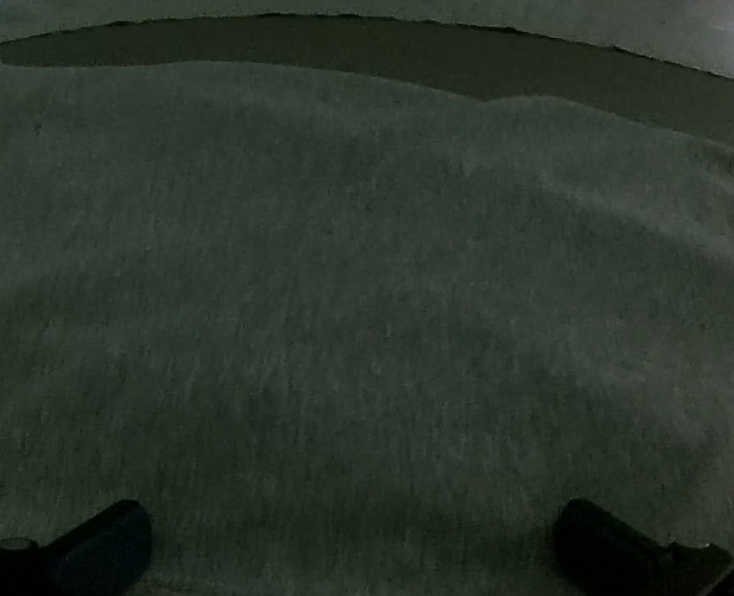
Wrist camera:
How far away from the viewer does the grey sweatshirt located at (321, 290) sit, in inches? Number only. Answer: 7.9
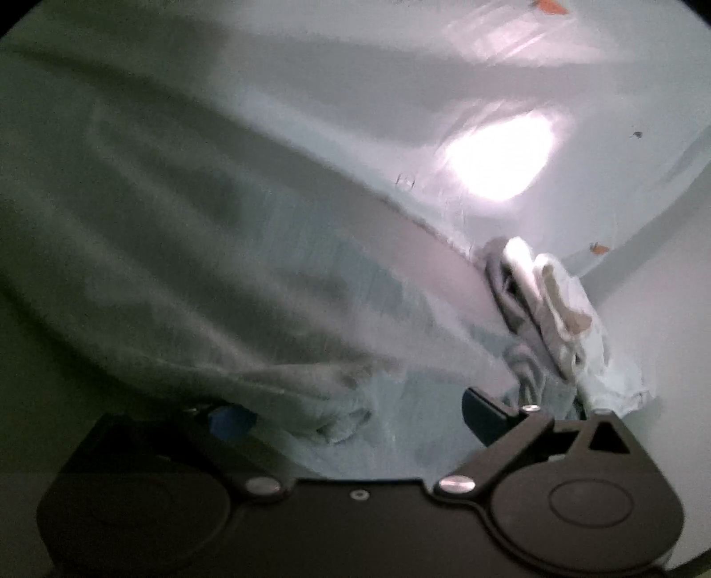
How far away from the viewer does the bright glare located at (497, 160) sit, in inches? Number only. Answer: 18.2
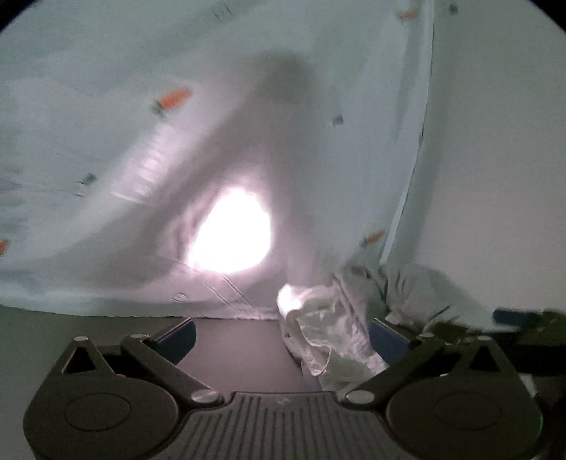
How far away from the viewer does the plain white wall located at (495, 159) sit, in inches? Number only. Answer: 13.8
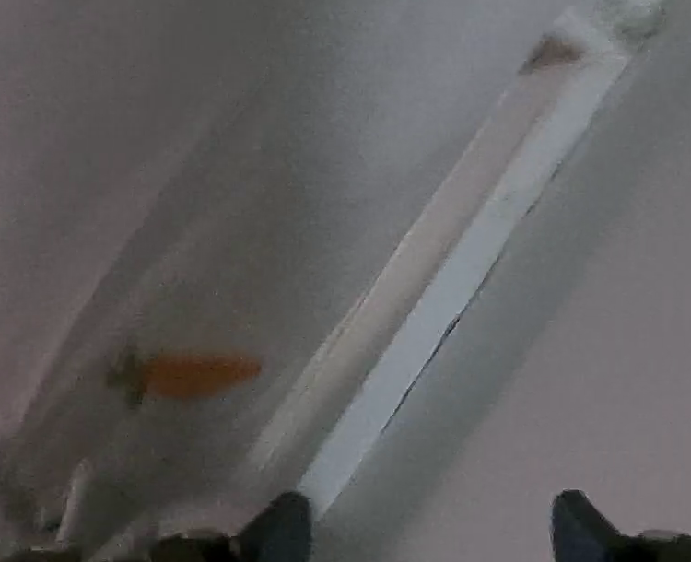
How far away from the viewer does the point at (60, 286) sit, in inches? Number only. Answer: 12.1
